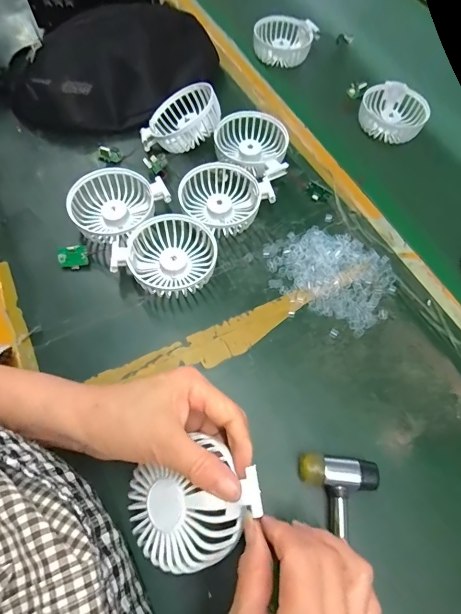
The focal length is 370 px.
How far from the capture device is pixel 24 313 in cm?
36.7

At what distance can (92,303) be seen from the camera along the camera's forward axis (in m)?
0.373

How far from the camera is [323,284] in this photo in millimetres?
384

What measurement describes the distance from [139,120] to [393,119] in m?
0.346

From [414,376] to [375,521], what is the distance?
0.132 metres

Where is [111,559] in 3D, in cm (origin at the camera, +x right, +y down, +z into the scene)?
(-6.7, 14.2, 20.9)

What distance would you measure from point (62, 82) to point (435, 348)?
1.767ft

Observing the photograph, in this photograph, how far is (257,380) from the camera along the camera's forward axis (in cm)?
35.1

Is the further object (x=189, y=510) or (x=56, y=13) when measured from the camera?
(x=56, y=13)

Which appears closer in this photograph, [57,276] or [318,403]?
[318,403]

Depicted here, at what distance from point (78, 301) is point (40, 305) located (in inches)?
1.45

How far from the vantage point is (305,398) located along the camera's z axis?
1.137ft

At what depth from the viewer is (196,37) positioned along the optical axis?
1.674 ft

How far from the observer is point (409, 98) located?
0.514 meters

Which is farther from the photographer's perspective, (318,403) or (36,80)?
(36,80)

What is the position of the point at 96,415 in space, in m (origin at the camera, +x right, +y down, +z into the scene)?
(-0.086, 0.069, 0.237)

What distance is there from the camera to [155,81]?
47.4cm

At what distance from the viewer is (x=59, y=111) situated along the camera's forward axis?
47.9 centimetres

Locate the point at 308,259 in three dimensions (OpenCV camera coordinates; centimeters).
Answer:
(8.4, -5.1, 39.5)

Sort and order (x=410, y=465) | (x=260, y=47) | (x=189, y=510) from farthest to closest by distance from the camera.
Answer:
1. (x=260, y=47)
2. (x=410, y=465)
3. (x=189, y=510)

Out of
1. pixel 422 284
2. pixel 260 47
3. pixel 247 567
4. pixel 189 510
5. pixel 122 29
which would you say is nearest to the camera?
pixel 247 567

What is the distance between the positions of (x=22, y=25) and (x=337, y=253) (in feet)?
2.227

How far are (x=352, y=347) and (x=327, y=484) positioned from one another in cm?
13.0
